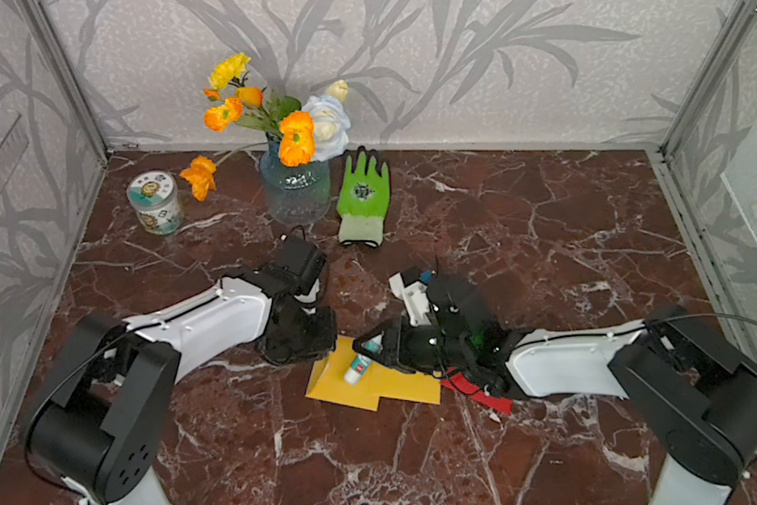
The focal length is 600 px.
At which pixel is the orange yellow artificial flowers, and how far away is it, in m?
(316, 129), 0.797 m
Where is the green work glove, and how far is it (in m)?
(363, 202), 1.138 m
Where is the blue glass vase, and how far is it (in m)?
(304, 192), 1.034 m
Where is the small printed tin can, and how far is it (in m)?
(156, 202), 1.048 m
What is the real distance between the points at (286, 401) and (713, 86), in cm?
94.8
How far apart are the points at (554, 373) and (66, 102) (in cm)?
98.5
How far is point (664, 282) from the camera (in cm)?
103.1
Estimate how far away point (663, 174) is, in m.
1.224
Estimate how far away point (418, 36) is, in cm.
107.6
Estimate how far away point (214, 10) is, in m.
1.030
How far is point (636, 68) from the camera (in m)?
1.135
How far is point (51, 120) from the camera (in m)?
1.092
